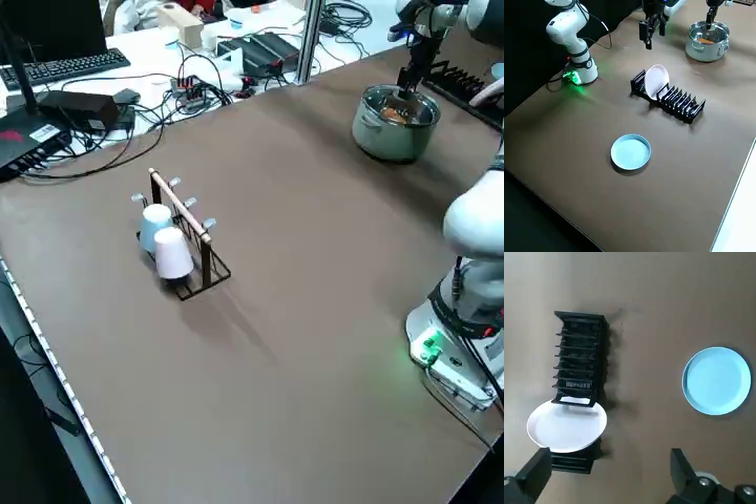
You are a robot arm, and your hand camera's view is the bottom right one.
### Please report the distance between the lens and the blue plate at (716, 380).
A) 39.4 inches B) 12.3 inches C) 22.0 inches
C) 22.0 inches

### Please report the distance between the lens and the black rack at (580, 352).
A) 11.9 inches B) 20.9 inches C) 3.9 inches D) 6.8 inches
B) 20.9 inches

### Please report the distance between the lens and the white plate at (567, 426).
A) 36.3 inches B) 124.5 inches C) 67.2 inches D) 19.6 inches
D) 19.6 inches

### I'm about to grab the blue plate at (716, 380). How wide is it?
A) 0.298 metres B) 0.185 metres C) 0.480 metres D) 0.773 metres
B) 0.185 metres

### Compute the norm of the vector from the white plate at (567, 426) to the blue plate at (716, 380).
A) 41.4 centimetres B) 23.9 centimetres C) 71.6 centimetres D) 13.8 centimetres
A) 41.4 centimetres

